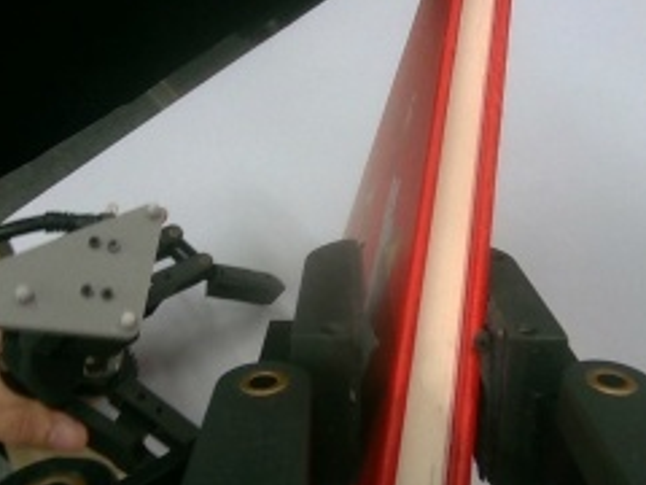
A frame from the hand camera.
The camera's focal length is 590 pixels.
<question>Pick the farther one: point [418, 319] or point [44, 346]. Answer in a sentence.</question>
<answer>Point [44, 346] lies farther out.</answer>
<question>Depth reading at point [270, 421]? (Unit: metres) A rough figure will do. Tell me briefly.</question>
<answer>Somewhere near 0.06 m.</answer>
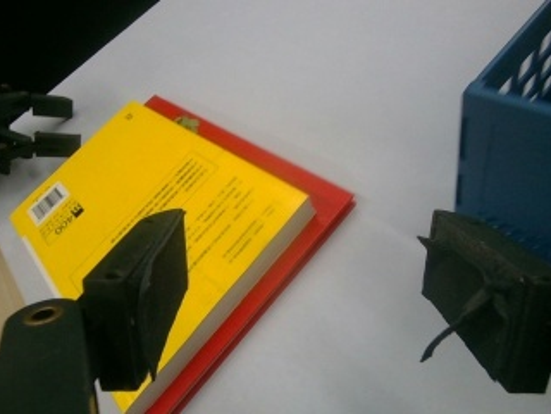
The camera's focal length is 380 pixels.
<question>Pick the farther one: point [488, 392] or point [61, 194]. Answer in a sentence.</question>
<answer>Point [61, 194] lies farther out.</answer>
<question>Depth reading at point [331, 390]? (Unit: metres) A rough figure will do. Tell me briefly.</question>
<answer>Somewhere near 0.18 m.</answer>
